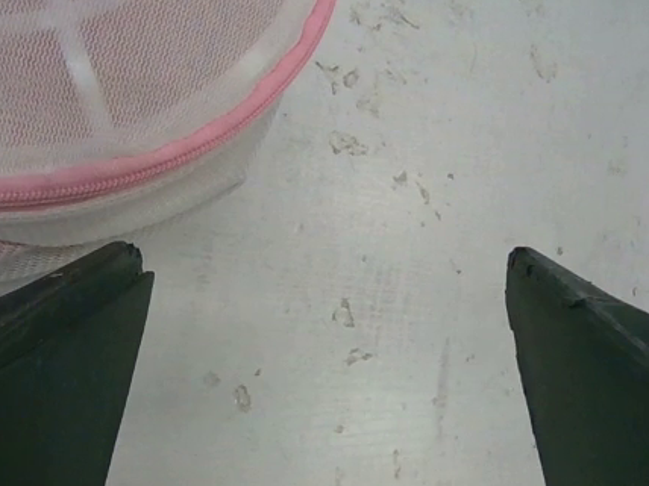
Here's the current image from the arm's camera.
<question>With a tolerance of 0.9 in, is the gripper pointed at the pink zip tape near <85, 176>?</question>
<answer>No</answer>
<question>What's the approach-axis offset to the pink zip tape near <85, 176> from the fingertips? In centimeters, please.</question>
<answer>The forward distance from the fingertips along the gripper's pointing direction to the pink zip tape near <85, 176> is 0.8 cm.</answer>
